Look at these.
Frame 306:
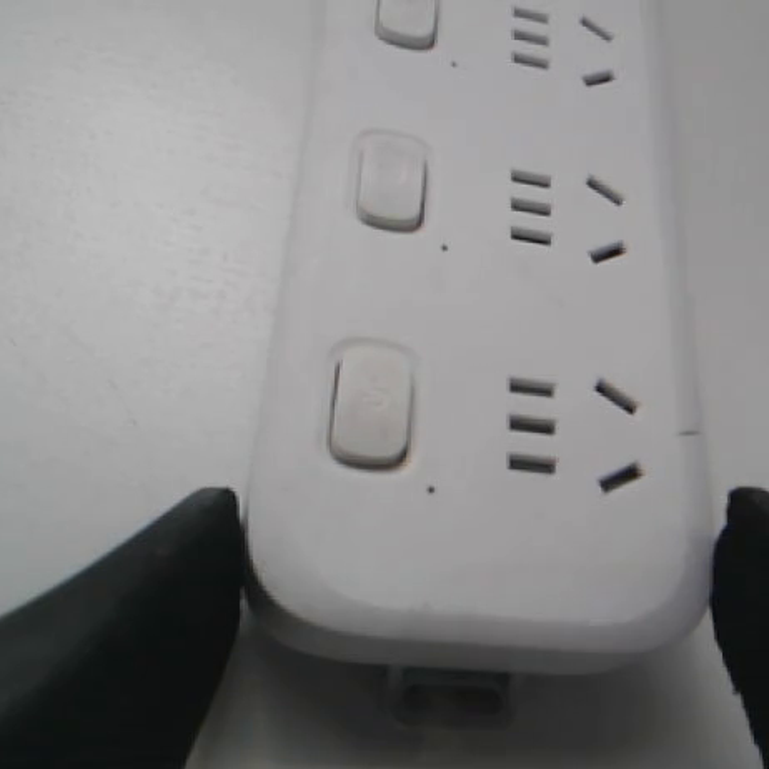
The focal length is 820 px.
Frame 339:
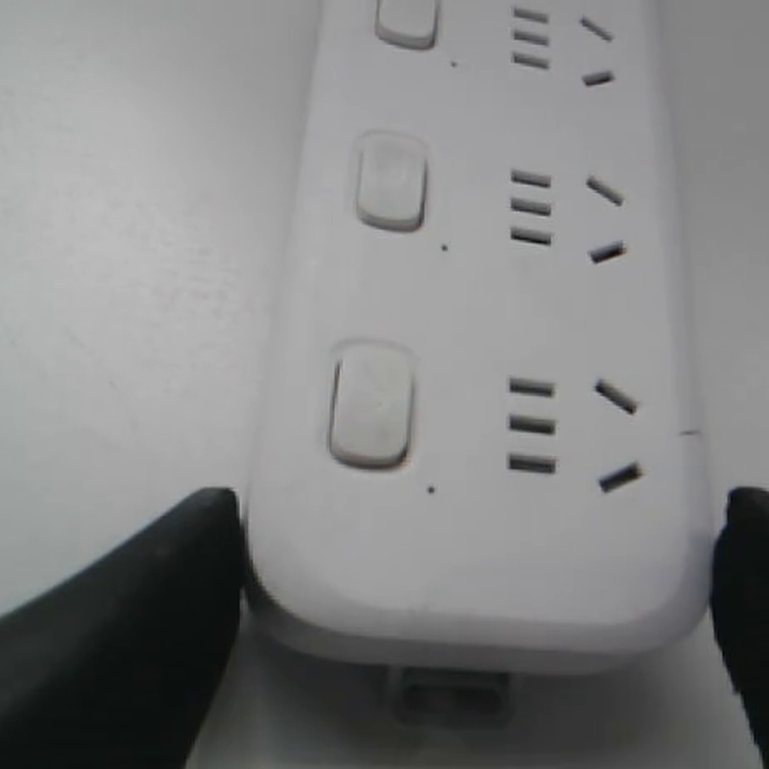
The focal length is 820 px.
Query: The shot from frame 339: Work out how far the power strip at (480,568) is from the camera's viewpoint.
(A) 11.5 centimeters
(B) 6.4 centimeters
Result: A
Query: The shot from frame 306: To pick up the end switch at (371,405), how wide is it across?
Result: 1.2 centimeters.
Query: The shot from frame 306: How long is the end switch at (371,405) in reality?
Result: 2.0 centimeters.
